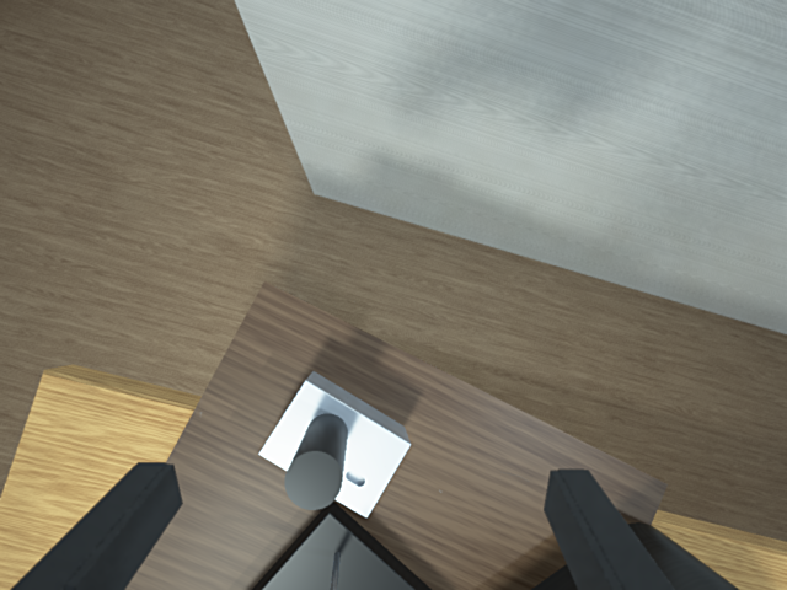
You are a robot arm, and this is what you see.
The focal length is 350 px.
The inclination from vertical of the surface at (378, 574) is 90 degrees.
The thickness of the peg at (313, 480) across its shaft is 25 mm.
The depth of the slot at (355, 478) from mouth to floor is 4 mm.
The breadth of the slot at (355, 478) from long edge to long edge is 6 mm.
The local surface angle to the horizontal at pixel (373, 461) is 0 degrees.
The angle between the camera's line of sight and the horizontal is 84 degrees.
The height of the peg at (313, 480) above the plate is 58 mm.
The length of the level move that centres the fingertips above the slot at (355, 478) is 53 mm.
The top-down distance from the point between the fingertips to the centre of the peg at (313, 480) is 33 mm.
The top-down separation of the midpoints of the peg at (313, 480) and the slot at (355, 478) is 32 mm.
